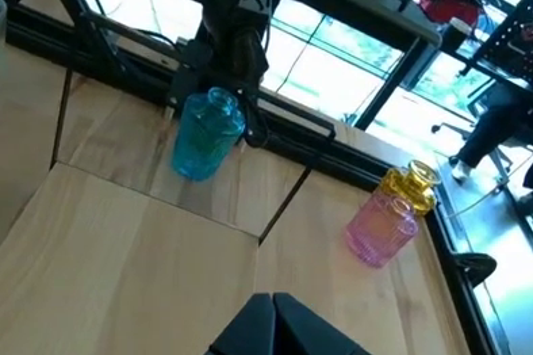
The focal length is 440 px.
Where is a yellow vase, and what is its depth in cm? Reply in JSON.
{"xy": [409, 182], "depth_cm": 55.9}
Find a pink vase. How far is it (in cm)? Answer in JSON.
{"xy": [382, 226], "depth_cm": 52.8}
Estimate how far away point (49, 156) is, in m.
0.449
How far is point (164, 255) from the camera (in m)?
0.365
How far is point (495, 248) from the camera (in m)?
2.650
